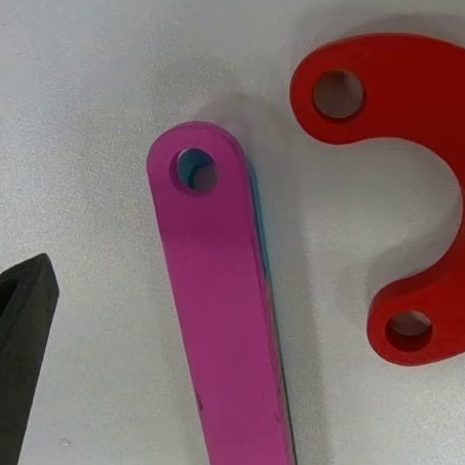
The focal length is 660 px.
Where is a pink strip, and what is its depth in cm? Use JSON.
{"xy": [204, 218], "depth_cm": 13.4}
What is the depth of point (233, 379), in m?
0.151
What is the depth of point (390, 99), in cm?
12.1
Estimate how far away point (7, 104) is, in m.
0.142
